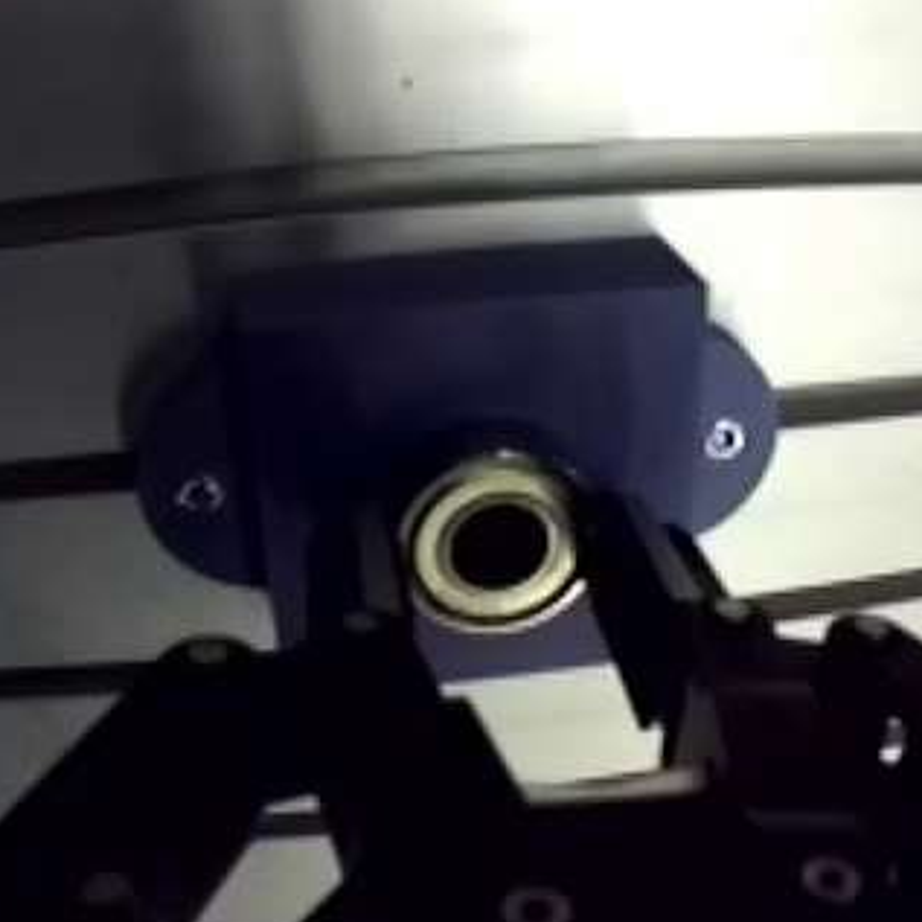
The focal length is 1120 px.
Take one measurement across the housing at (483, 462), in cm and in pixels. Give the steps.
Actual size ≈ 11.8 cm
Endpoints: (137, 494), (774, 436)
Size in the image = sqrt((774 - 137)^2 + (494 - 436)^2) = 640 px
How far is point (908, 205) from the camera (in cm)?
18.5
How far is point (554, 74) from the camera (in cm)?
17.4
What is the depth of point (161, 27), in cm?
16.9
